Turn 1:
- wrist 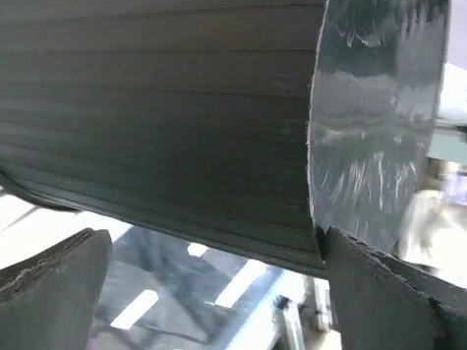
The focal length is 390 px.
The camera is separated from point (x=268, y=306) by 73.4 centimetres.
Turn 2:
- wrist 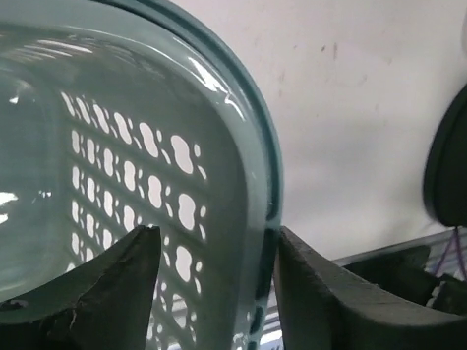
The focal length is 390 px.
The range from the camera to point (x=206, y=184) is 13.6 centimetres.
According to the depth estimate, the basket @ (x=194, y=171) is 14.1 centimetres from the camera.
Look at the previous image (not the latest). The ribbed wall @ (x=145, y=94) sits 16.1 centimetres from the camera.
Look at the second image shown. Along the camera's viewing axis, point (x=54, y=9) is 8.4 centimetres out.
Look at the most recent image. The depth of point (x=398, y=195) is 51.8 centimetres.
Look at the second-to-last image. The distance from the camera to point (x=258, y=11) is 13.2 centimetres.
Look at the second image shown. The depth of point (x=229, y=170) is 12.5 centimetres.
